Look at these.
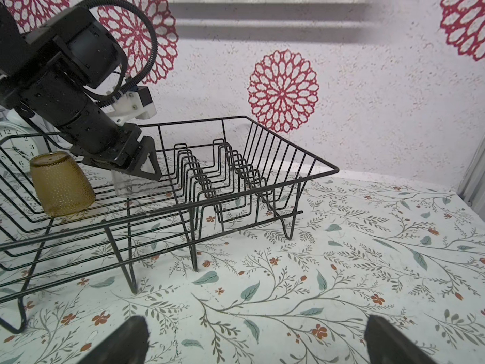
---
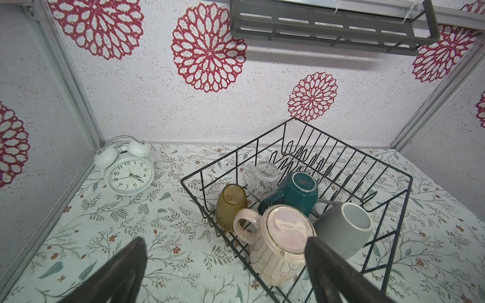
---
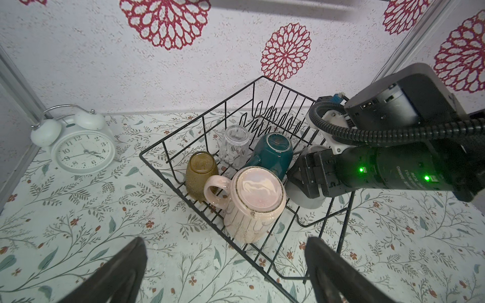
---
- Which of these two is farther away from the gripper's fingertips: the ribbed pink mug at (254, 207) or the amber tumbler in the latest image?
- the amber tumbler
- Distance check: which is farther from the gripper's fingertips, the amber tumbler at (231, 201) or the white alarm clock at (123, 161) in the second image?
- the white alarm clock
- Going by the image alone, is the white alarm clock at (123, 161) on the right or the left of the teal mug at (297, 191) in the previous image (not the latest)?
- left
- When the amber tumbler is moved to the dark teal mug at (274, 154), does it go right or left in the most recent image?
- right
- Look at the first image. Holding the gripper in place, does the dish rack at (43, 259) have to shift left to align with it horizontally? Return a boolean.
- false
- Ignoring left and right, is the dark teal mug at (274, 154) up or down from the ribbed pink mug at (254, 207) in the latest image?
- up
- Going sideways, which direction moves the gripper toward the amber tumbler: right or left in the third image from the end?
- left
